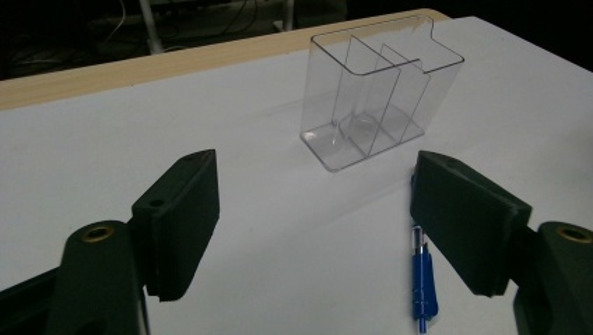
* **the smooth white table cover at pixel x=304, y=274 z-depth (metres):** 0.211
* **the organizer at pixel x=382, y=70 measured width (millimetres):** 133
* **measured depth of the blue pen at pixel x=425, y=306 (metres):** 0.195
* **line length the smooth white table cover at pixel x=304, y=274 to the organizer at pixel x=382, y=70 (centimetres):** 15.1
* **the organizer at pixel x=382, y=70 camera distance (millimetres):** 209
